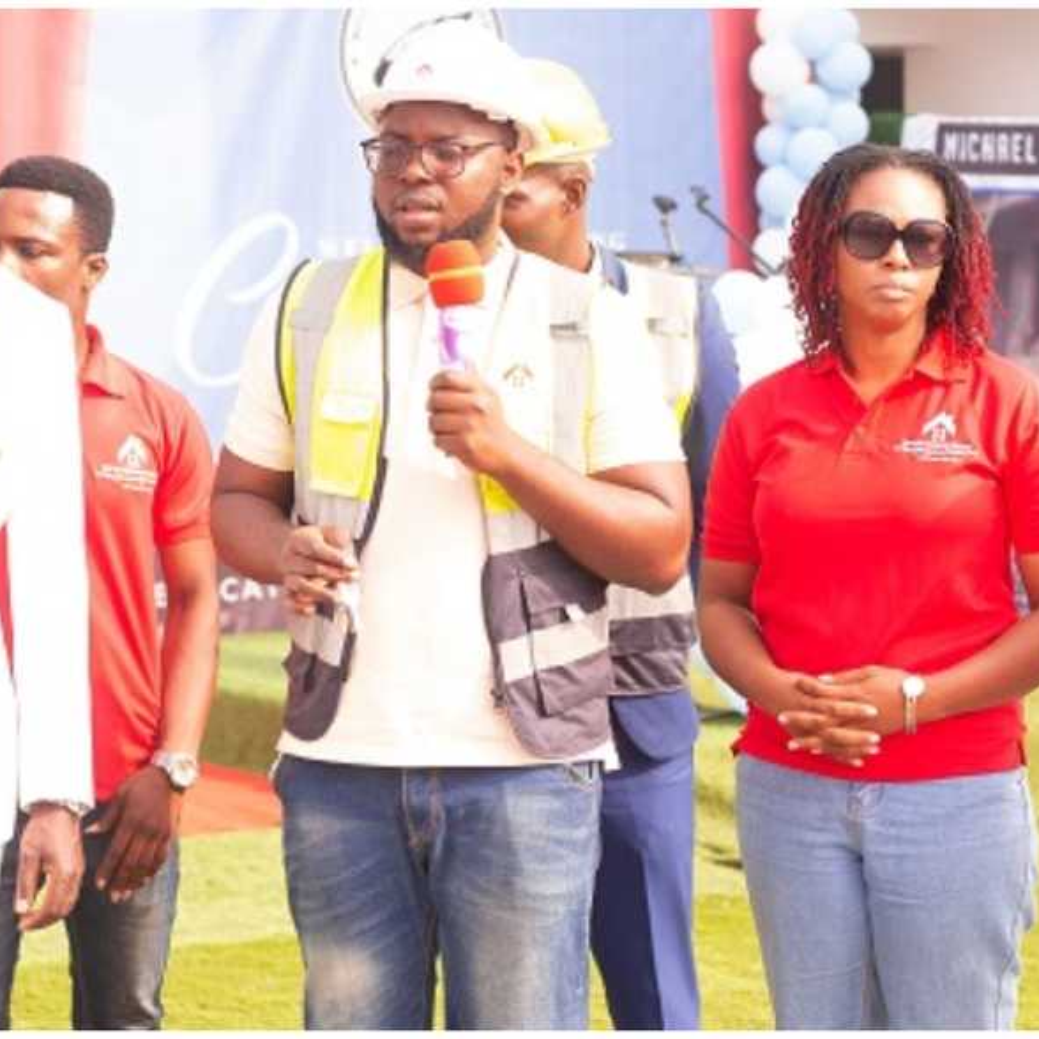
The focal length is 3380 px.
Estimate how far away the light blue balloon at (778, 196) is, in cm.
1370.3
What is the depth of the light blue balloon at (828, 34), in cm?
1359.4
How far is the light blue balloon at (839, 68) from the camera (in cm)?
1361.7
